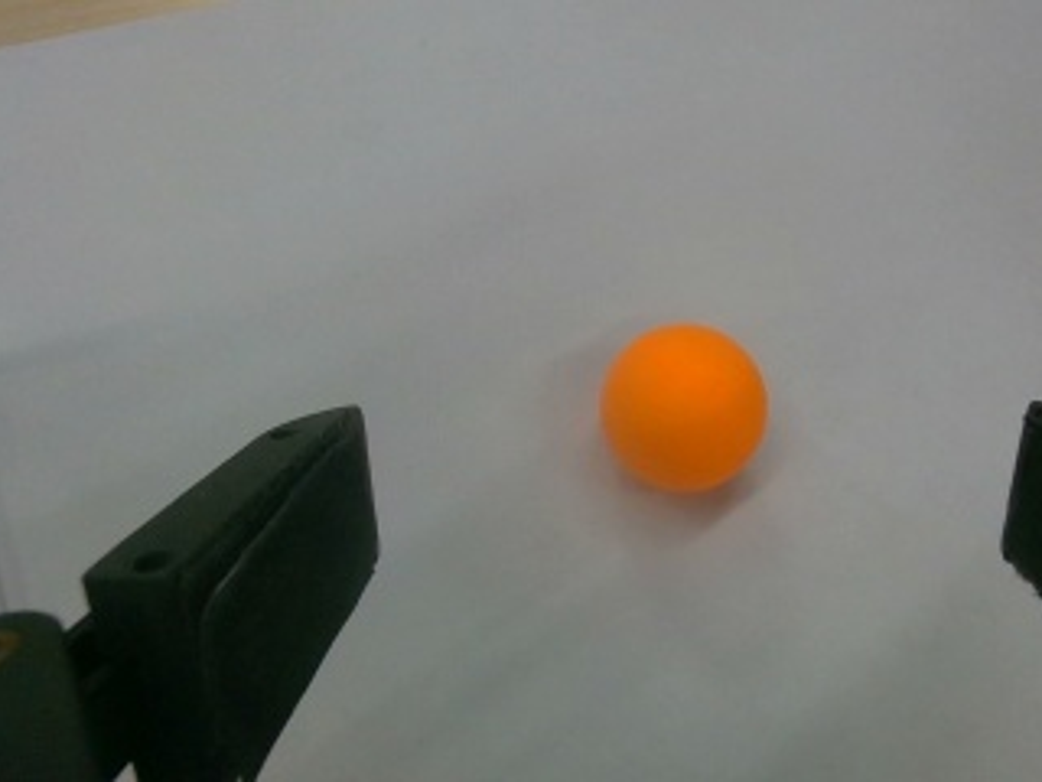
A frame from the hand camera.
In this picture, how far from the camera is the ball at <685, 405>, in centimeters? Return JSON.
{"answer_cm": 15.6}
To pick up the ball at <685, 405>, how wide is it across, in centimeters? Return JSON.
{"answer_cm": 3.8}
